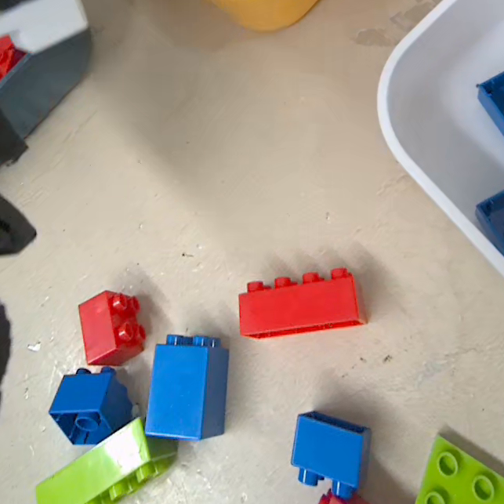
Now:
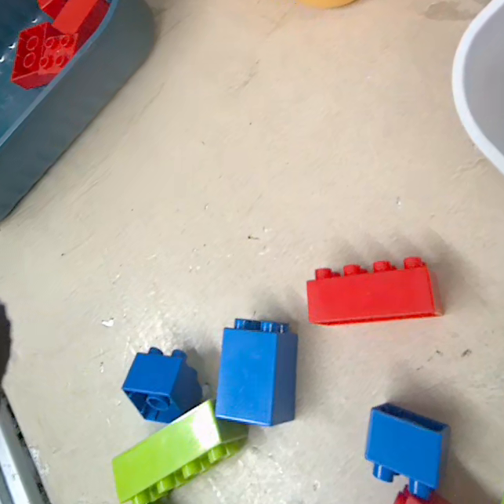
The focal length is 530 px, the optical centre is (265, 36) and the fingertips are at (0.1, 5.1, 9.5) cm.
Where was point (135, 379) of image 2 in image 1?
[63, 402]
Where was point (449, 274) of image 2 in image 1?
[373, 284]
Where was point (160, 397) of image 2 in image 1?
[90, 414]
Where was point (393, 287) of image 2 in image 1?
[321, 298]
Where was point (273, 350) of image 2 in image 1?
[204, 365]
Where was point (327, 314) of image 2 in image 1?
[258, 327]
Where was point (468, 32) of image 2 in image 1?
[392, 57]
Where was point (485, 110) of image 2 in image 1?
[407, 130]
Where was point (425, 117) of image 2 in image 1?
[353, 136]
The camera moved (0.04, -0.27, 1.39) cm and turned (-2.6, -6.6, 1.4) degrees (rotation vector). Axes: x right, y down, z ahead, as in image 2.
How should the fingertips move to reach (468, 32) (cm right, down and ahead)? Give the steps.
In image 1: (392, 57)
Lens distortion: small
Without the rotation = (392, 57) rotated by (2.6, 6.6, -1.4) degrees = (459, 29)
Shift in x = 459 - 468 = -9 px, too small to triangulate
Estimated depth: about 26.7 cm
Right of the camera = (x - centre x) * depth / focal length = (468 - 265) * 26.7 / 530 = 10.2 cm
Down from the camera = (y - centre y) * depth / focal length = (32 - 36) * 26.7 / 530 = -0.2 cm
Offset = (right, down, depth) - fingertips = (10.2, -0.2, 26.7) - (0.1, 5.1, 9.5) = (10.1, -5.3, 17.2) cm
Is that point where the fingertips would close? no
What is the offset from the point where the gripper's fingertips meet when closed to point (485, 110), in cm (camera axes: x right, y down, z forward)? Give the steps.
In image 1: (407, 130)
Lens distortion: small
Without the rotation = (407, 130) rotated by (2.6, 6.6, -1.4) degrees = (476, 104)
Shift in x = 476 - 485 = -9 px, too small to triangulate
Estimated depth: about 26.9 cm
Right of the camera: about 11.2 cm
Down from the camera: about 3.5 cm
Offset = (right, down, depth) - fingertips = (11.2, 3.5, 26.9) - (0.1, 5.1, 9.5) = (11.1, -1.6, 17.4) cm
Is that point where the fingertips would close? no
